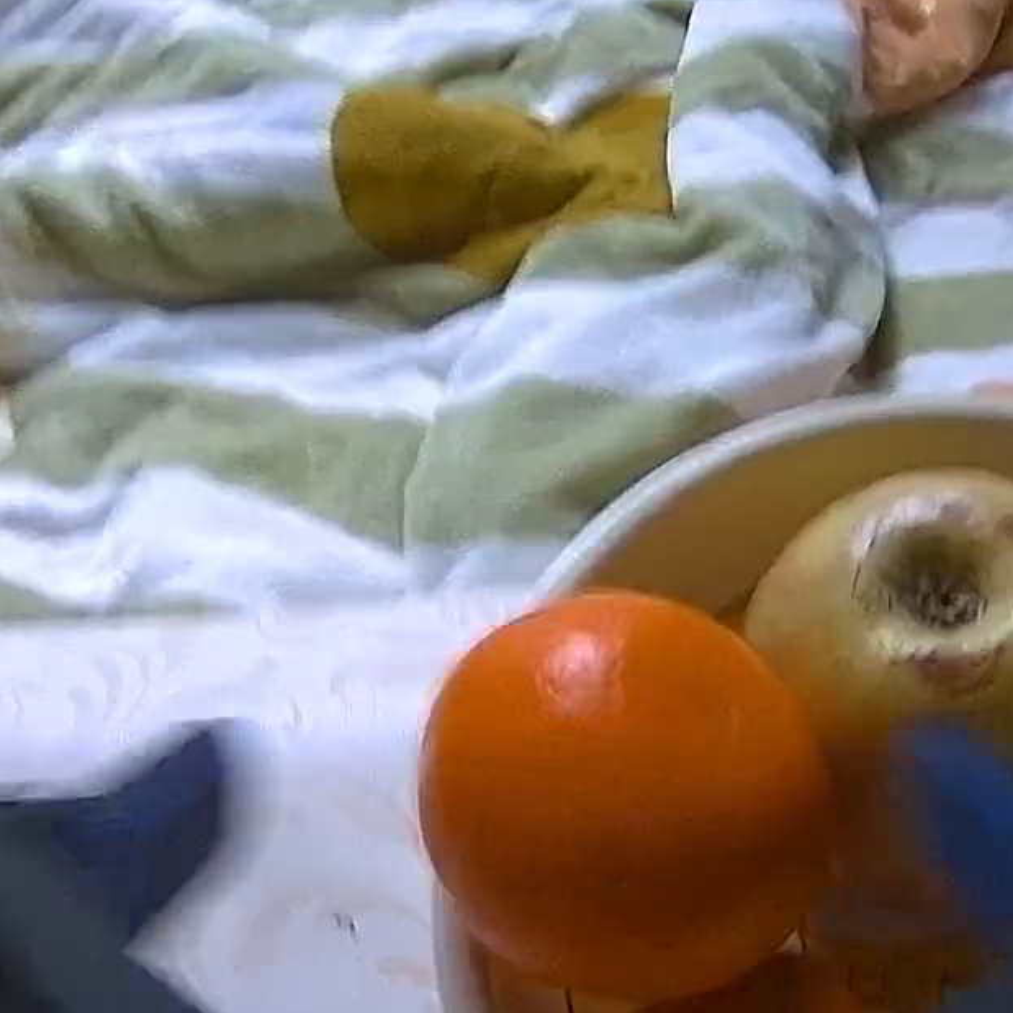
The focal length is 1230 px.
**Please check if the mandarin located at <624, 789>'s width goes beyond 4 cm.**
Yes

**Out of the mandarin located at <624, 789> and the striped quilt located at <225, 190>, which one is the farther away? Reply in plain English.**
Comparing the striped quilt located at <225, 190> and the mandarin located at <624, 789>, the more distant object is the striped quilt.

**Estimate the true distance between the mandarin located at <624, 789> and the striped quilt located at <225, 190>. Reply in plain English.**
In the real scene, the mandarin located at <624, 789> and the striped quilt located at <225, 190> are separated by 486 mm, point to point.

